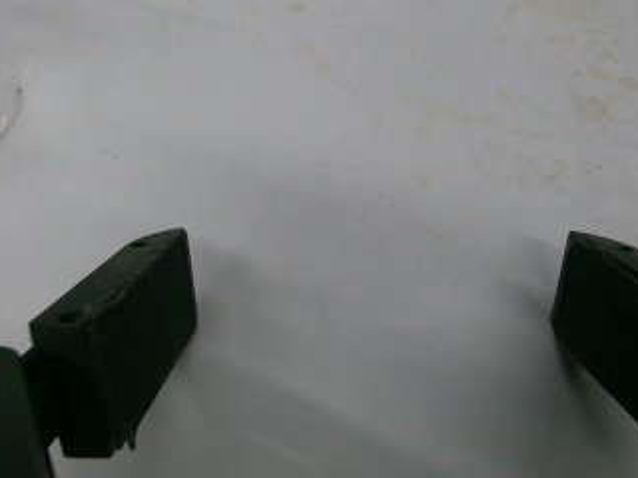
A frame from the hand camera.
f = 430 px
The real-world distance between the point at (x=194, y=249) and the point at (x=312, y=439) is approximately 2.1 inches.
Between the point at (x=312, y=439) and the point at (x=194, y=249), the nearer to the camera turns out to be the point at (x=312, y=439).
In this image, the depth of the point at (x=479, y=335) is roughly 3.8 inches.
The distance from the camera to the point at (x=128, y=206) is 4.6 inches.
Of the two, the point at (x=451, y=94) and the point at (x=593, y=245), the one nearest the camera is the point at (x=593, y=245).
